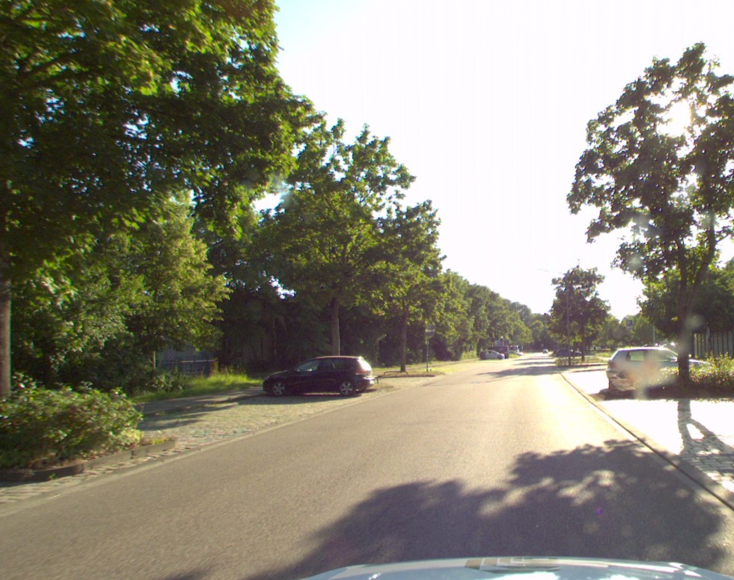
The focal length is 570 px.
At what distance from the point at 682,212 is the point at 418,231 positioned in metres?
14.2

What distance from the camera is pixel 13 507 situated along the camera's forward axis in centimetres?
734

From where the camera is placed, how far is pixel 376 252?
24.5 m

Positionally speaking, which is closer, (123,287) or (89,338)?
(89,338)

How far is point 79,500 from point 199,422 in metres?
7.92

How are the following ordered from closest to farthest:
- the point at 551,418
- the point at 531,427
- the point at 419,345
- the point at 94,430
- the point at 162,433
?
the point at 94,430 < the point at 531,427 < the point at 551,418 < the point at 162,433 < the point at 419,345

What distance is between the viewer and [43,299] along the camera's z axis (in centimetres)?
1168

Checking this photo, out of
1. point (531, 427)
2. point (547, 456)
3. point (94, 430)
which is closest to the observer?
point (547, 456)

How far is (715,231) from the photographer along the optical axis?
16.1 meters

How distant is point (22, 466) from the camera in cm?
882

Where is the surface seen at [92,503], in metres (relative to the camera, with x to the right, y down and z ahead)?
(-3.00, 2.43, 7.22)

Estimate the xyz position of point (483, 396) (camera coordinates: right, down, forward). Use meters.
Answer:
(4.02, 3.58, 18.77)

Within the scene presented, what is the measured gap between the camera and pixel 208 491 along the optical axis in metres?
7.23

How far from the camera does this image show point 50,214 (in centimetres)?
1039

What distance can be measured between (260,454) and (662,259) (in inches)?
499

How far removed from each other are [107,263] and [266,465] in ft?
17.2

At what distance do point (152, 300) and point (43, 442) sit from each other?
19289 millimetres

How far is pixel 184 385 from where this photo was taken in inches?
1012

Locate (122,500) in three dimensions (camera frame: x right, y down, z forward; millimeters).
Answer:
(-2714, 2435, 7268)

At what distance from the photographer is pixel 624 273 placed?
16.5 m

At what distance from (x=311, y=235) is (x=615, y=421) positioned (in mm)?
15950

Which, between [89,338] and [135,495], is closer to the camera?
[135,495]

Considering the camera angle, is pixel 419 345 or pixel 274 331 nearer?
pixel 274 331
